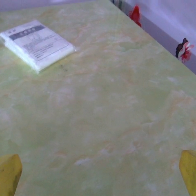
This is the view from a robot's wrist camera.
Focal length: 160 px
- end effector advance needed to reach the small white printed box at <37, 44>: 0.179 metres
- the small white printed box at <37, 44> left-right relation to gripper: left
